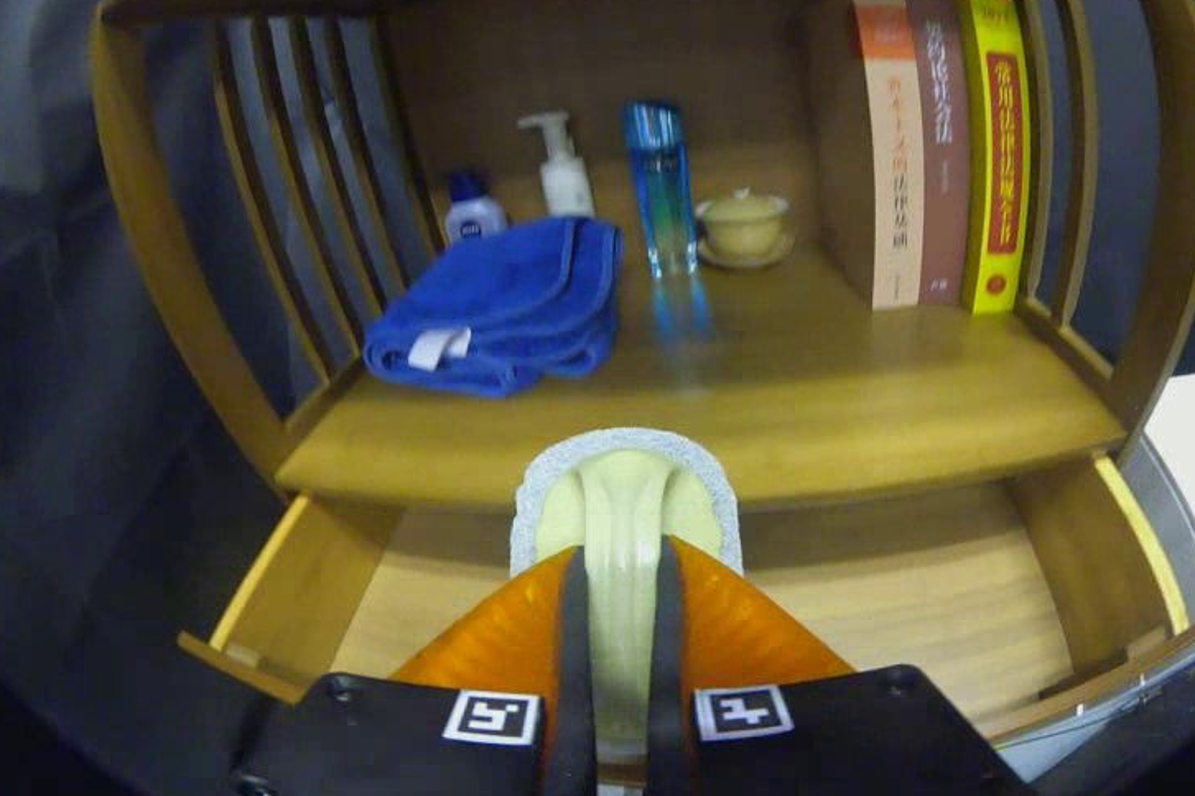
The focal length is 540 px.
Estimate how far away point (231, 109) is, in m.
0.28
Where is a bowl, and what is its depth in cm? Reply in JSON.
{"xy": [746, 216], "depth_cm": 46.8}
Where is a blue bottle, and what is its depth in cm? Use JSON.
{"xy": [650, 117], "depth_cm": 44.6}
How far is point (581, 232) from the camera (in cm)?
42.9
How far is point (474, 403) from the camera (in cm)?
36.6
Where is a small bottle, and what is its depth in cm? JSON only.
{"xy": [474, 216], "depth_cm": 53.5}
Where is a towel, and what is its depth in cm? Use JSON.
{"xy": [504, 319], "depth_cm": 36.8}
